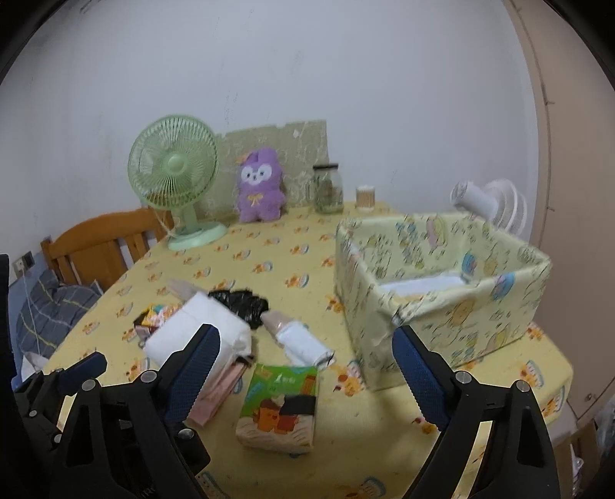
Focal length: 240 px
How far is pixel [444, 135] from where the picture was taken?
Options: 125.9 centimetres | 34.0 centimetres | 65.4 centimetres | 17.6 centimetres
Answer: 65.4 centimetres
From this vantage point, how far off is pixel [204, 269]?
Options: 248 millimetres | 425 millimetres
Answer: 425 millimetres
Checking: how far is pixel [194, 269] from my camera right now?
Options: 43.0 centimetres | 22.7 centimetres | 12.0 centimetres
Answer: 43.0 centimetres
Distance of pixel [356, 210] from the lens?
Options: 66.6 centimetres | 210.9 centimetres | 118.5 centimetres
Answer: 66.6 centimetres
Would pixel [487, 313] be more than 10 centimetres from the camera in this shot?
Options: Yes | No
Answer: Yes
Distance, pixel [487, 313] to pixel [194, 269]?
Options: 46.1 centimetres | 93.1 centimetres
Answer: 46.1 centimetres
